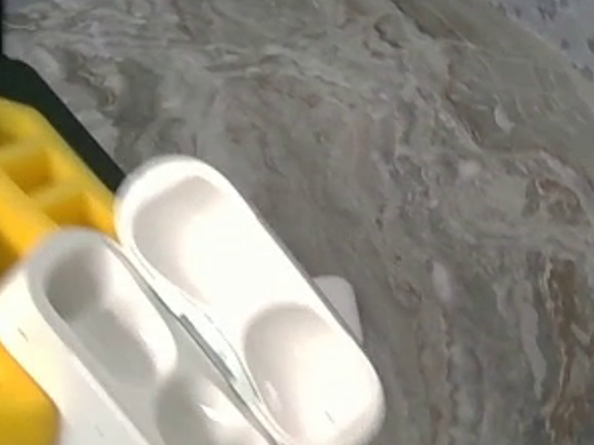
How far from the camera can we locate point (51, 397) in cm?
13.3

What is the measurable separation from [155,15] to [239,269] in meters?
0.618

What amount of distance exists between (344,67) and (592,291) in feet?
0.945

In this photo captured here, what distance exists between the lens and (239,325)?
0.447 feet

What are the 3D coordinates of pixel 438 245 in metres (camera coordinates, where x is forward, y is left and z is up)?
(0.540, -0.099, -0.016)

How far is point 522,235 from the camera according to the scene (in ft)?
1.792

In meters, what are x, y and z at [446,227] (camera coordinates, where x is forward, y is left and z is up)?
(0.552, -0.107, -0.003)

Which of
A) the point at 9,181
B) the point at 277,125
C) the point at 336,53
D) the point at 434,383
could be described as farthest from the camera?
the point at 336,53

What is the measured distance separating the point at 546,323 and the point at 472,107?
21.7 centimetres

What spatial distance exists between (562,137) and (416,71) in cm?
13.9

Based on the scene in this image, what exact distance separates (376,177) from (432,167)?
4.6 cm

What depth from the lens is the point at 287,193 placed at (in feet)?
1.881

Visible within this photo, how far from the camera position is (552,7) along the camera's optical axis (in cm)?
69.5

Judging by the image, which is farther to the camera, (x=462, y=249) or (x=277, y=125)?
(x=277, y=125)

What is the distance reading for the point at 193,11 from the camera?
71.9cm

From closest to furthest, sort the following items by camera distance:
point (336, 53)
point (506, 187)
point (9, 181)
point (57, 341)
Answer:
1. point (57, 341)
2. point (9, 181)
3. point (506, 187)
4. point (336, 53)

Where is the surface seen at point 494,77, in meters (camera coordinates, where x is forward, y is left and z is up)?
(0.667, -0.172, 0.127)

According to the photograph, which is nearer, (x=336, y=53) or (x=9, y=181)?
(x=9, y=181)

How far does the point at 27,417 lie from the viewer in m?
0.130

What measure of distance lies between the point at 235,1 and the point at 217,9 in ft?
0.070

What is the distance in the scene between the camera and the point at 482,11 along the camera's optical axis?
0.732 metres

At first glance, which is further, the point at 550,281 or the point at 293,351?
the point at 550,281

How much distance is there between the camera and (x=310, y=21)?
2.342ft
